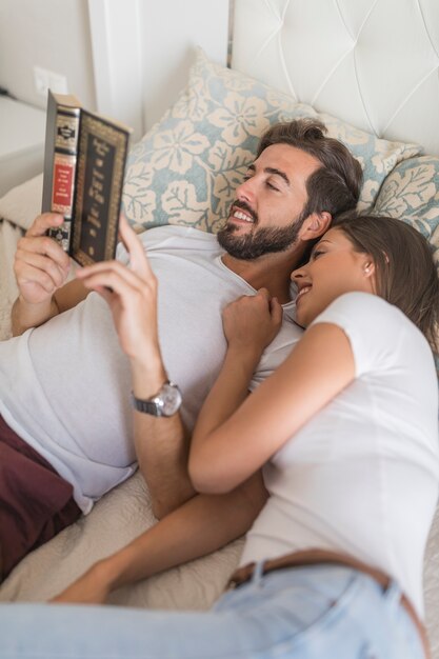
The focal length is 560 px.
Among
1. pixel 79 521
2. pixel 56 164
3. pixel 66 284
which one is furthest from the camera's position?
pixel 66 284

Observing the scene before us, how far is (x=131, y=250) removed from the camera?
2.89 feet

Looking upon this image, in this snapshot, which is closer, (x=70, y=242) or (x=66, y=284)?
(x=70, y=242)

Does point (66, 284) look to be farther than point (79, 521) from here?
Yes

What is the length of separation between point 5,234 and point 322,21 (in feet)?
3.65

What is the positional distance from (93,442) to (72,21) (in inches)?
69.9

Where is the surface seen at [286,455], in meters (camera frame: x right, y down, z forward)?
(0.10, 0.19, 0.86)

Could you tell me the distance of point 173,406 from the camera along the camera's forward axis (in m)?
0.96

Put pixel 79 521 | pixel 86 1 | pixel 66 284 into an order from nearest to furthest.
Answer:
pixel 79 521 < pixel 66 284 < pixel 86 1

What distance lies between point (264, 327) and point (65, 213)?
0.45m

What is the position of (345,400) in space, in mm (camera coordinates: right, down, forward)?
(192, 108, 850)

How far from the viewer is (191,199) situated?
5.08 feet

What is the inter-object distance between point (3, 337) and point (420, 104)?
1.22 m

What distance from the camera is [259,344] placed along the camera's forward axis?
1116 mm

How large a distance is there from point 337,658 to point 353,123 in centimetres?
136

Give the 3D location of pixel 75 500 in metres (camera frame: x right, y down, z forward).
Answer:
(-0.29, 0.34, 1.11)

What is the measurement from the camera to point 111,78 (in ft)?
6.72

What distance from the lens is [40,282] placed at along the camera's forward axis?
3.51 ft

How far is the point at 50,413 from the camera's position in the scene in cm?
110

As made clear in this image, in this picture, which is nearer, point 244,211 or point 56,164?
point 56,164

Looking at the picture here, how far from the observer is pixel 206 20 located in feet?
5.95

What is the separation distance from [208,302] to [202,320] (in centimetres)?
6

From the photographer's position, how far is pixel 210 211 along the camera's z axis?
5.07 ft
